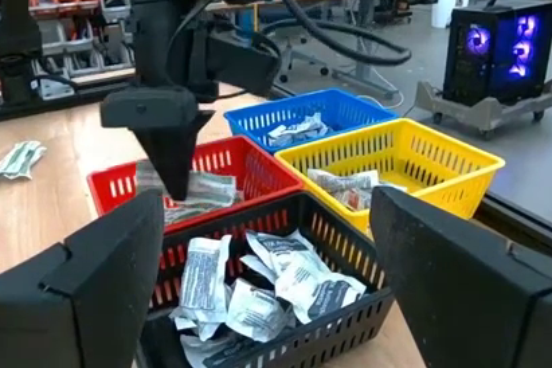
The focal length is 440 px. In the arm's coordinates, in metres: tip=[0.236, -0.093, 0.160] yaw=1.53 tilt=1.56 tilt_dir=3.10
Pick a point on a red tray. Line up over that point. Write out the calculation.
Red tray: pixel (194, 188)
Where the gripper would land: below the image
Offset right in the image ≈ -0.045 m
Offset up in the image ≈ 0.229 m
Image right, in the arm's axes = (cos(yaw), sin(yaw)) = (cos(1.53), sin(1.53)) = (0.041, 0.999)
Image up, in the arm's axes = (-sin(yaw), cos(yaw)) = (-0.999, 0.041)
Move = offset right · image right + offset up · image up = -0.045 · (0.041, 0.999) + 0.229 · (-0.999, 0.041) = (-0.231, -0.036) m
Target = tip + move = (0.236, -0.093) + (-0.231, -0.036) = (0.005, -0.129) m
Distance to move = √((-0.231)² + (-0.036)²) = 0.234 m
Lined up to begin with (within 0.02 m)? 0.234 ≥ 0.02, so no
